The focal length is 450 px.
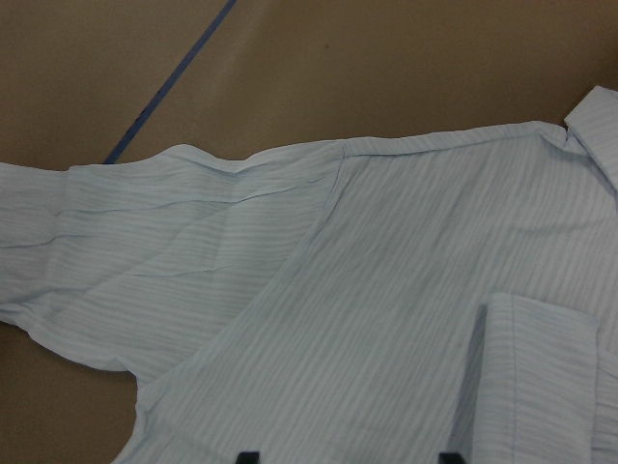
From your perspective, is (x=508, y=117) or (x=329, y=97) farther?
(x=329, y=97)

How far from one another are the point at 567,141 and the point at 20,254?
0.419 meters

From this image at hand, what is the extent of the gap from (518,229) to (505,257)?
2.1cm

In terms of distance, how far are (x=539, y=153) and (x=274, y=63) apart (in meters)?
0.229

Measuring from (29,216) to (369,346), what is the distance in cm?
30.1

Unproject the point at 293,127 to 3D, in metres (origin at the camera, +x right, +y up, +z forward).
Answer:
(-0.014, 0.084, 0.361)

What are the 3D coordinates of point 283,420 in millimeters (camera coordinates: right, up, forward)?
(-16, -113, 266)

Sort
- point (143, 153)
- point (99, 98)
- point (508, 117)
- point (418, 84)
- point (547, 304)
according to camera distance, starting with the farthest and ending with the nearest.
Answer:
1. point (99, 98)
2. point (143, 153)
3. point (418, 84)
4. point (508, 117)
5. point (547, 304)

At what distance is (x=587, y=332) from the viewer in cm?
25.5

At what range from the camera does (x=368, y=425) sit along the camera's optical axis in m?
0.255

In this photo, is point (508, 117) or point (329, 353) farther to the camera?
point (508, 117)

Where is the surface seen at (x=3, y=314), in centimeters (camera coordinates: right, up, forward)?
(-23.2, -6.4, 33.7)

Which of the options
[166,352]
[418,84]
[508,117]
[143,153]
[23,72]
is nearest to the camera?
[166,352]

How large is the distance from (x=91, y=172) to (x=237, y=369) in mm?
219

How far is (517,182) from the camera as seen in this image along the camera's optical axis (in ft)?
0.988

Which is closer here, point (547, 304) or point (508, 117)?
point (547, 304)

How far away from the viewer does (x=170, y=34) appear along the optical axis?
43.8 cm

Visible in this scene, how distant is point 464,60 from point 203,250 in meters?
0.253

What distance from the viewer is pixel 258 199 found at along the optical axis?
1.102 ft

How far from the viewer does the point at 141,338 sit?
30.7 cm

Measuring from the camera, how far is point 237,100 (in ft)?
1.264

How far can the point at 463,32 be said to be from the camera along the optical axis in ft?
1.203

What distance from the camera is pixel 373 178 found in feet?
1.068
